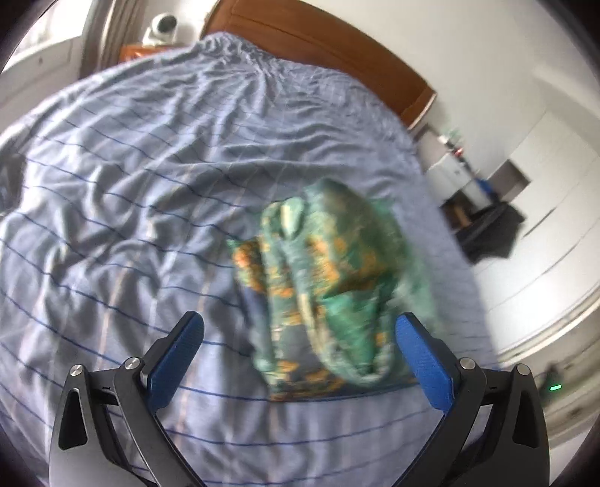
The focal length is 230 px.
### Could you tell me how far apart pixel column 207, row 362 and pixel column 135, row 328 really are? A rough figure will do. Tell me briefly.
The real-world distance between pixel column 207, row 362 and pixel column 135, row 328 is approximately 3 in.

### Compute the depth of pixel column 236, row 306 in camera coordinates. A rough figure will do. Tell me briefly.
From where the picture was taken, pixel column 236, row 306 is about 10 in away.

### Say the depth of pixel column 135, row 328. A rough figure will do. Tell me briefly.
Relative to the camera, pixel column 135, row 328 sits at a depth of 7 in.

### Find the real distance, not the image one, between pixel column 220, row 422 and pixel column 266, row 259. A rough figure will do. Tell me briefly.
Pixel column 220, row 422 and pixel column 266, row 259 sit about 7 in from each other.

